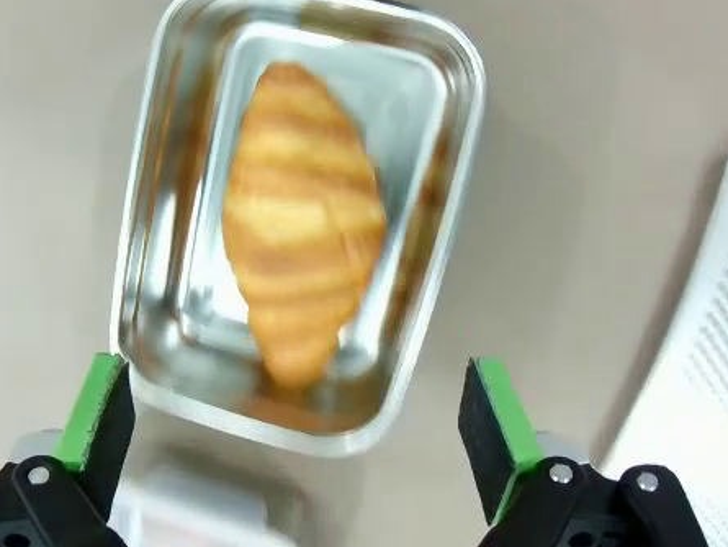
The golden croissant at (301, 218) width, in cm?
I'd say 6.7 centimeters.
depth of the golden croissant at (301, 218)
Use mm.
231 millimeters.
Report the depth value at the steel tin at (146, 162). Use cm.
It's 23.6 centimeters away.
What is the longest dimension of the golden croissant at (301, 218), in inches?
5.0 inches.
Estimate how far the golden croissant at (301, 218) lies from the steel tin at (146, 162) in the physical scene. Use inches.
2.6 inches or so.
